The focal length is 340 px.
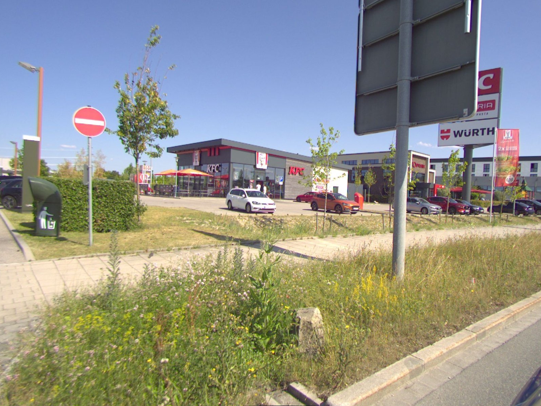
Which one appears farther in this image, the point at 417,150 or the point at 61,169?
the point at 61,169

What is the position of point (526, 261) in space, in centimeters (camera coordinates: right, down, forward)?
(528, 115, 672)

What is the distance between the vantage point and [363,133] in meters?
7.07

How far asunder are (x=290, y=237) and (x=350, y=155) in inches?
2542

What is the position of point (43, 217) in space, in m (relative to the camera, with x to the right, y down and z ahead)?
(-5.42, 0.32, 8.24)

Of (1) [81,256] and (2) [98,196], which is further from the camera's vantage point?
(2) [98,196]

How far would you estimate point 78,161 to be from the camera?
79305 mm

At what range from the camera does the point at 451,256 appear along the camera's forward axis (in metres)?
7.71

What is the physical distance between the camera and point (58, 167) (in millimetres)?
74161

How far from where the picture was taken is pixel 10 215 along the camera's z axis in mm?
12843

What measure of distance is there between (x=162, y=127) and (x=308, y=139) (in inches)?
295

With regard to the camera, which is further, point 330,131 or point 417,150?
point 417,150

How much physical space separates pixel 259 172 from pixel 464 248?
114 feet

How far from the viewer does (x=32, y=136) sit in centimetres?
1386

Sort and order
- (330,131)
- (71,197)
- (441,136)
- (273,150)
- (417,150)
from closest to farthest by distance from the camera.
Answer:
(71,197) → (330,131) → (273,150) → (441,136) → (417,150)

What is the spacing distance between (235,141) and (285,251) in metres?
32.7

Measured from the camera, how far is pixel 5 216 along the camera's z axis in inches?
482

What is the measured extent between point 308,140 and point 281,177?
2676 cm

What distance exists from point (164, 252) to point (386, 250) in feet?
15.5

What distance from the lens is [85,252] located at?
6735mm

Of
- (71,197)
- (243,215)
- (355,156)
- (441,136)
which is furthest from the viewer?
(355,156)

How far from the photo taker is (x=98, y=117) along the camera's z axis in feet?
23.7

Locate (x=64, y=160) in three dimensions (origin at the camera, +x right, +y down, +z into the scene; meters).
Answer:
(-45.06, -8.97, 75.26)
